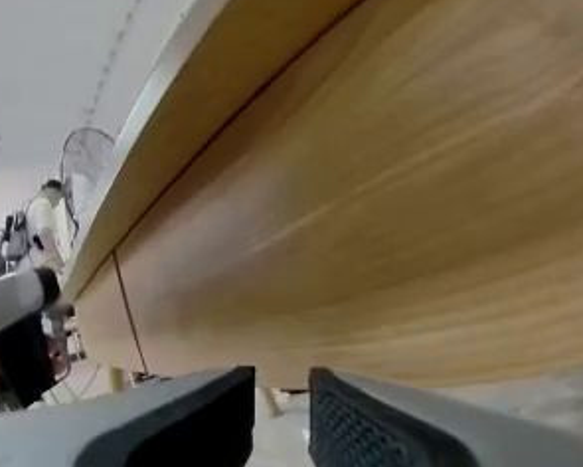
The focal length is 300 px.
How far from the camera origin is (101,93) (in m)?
2.760

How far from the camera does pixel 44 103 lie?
2.497 metres

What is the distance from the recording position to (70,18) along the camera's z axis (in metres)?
1.795

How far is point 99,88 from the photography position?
8.828 ft

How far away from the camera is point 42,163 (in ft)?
11.111

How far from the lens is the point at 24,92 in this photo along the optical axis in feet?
7.260
